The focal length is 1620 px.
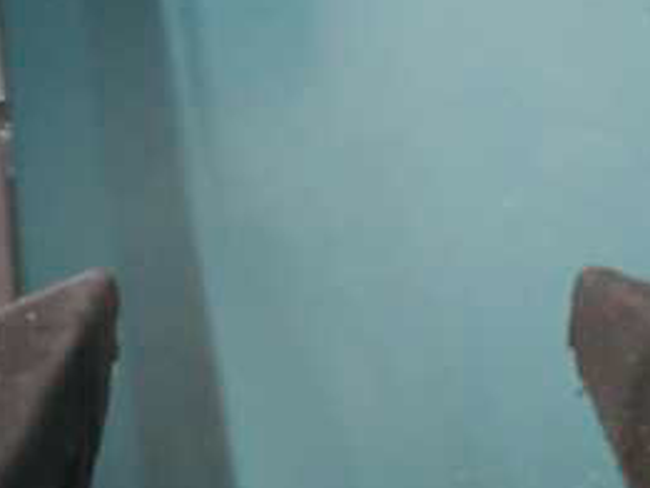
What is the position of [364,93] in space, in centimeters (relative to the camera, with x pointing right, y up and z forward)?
(0.7, 2.6, 28.4)

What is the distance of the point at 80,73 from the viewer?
28.6cm

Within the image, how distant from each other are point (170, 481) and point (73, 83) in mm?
80

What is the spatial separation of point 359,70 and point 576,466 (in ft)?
0.268

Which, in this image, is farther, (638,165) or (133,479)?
(638,165)

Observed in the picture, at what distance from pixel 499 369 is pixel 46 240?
76mm

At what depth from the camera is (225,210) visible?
0.270 m

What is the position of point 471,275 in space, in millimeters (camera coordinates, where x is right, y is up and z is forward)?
(23, -5, 264)

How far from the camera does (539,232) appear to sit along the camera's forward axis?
0.269 metres

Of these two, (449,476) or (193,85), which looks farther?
(193,85)

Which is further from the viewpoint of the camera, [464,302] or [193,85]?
[193,85]

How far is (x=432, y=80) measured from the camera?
28.6 centimetres

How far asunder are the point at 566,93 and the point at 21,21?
0.098 metres

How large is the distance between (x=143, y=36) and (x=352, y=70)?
3.8 centimetres

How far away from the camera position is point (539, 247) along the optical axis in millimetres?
267

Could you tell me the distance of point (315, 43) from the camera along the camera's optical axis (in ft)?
0.952

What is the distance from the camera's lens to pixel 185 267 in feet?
0.865

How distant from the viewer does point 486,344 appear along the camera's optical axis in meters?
0.257

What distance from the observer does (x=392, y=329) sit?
0.847 feet

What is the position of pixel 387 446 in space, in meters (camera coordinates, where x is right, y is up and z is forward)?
(0.009, -0.031, 0.247)

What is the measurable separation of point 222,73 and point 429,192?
4.3 centimetres
